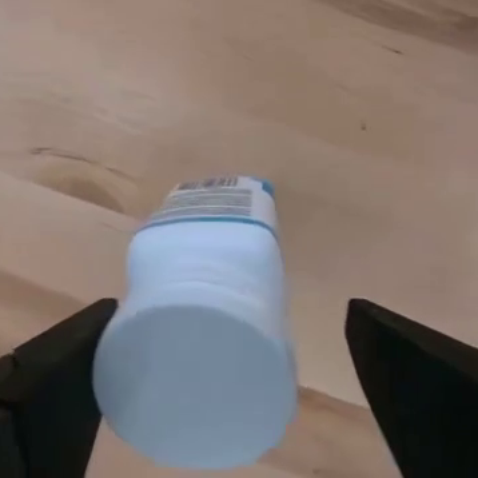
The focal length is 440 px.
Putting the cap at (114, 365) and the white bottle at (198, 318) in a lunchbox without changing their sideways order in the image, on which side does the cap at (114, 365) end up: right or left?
Left.
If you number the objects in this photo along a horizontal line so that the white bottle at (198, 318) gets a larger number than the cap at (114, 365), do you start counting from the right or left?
Left.
